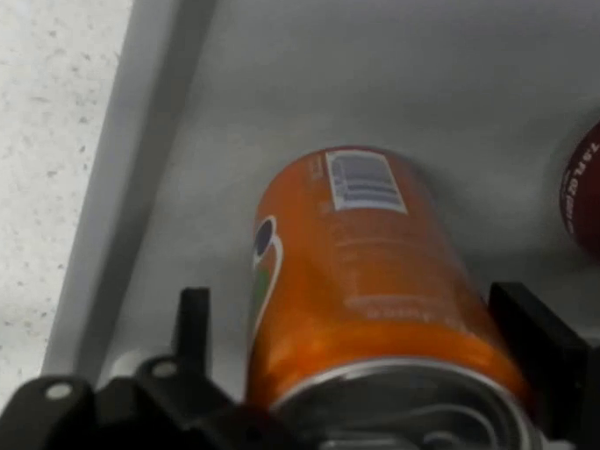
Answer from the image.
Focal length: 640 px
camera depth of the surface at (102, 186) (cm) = 18.8
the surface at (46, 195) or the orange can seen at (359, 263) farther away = surface at (46, 195)
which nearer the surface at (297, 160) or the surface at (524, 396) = surface at (524, 396)
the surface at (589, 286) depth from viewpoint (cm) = 22.9
